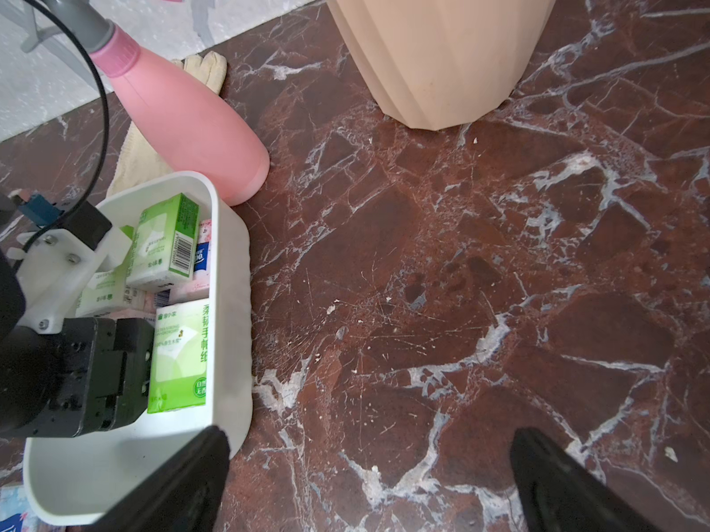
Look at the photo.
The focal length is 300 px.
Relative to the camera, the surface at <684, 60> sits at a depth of 0.239 m.
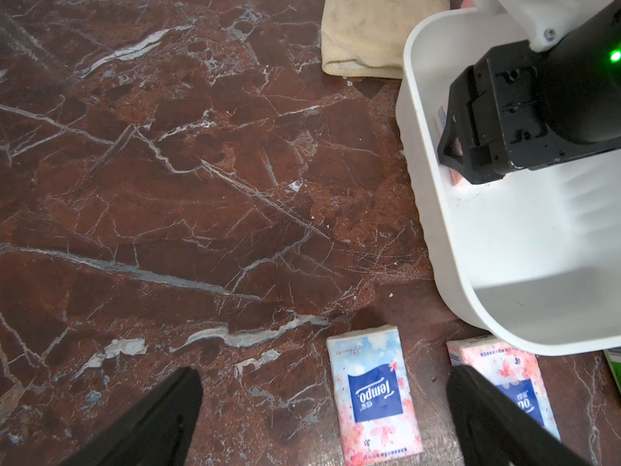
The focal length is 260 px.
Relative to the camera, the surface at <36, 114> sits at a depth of 0.267 m.
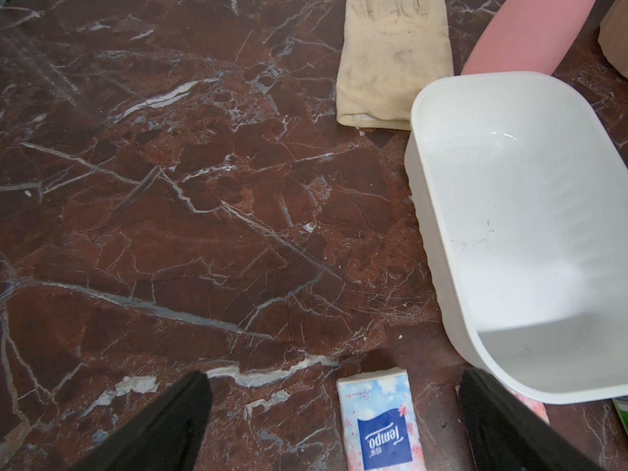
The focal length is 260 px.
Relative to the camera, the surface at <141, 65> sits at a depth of 0.336 m.
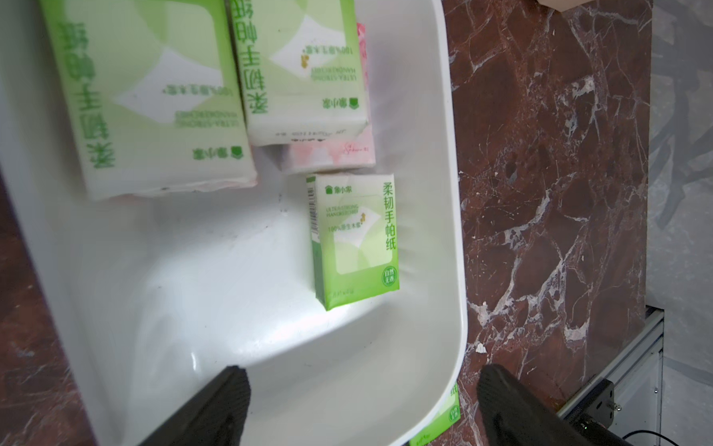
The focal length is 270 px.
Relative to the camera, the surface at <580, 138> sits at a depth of 0.318 m.
